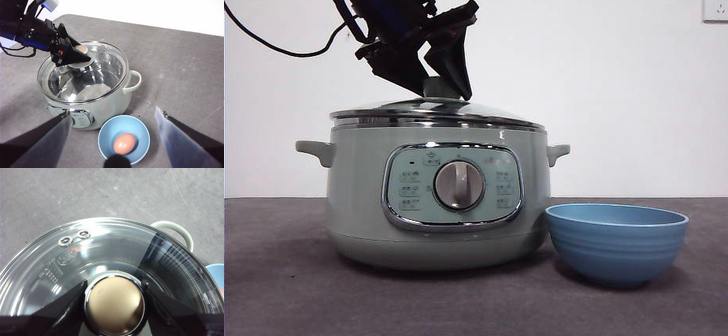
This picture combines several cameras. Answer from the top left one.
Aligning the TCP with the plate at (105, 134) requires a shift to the left.
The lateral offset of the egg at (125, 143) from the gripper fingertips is 1.0 inches right.
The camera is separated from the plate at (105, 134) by 15.6 inches.
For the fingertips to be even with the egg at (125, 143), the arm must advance 7.1 inches.
